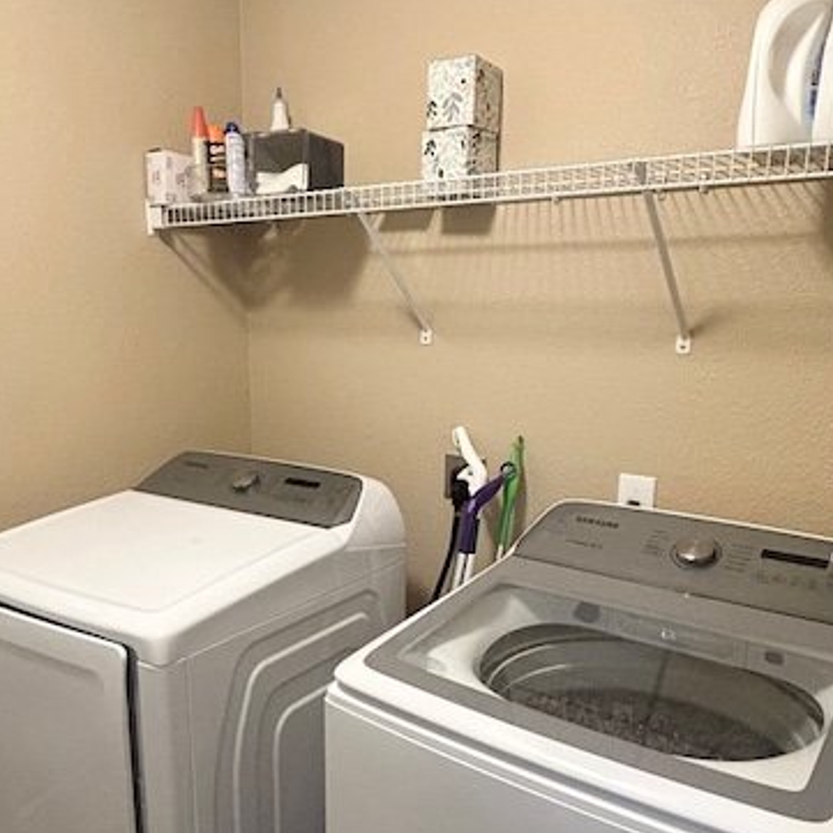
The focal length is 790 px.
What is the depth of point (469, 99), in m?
1.643
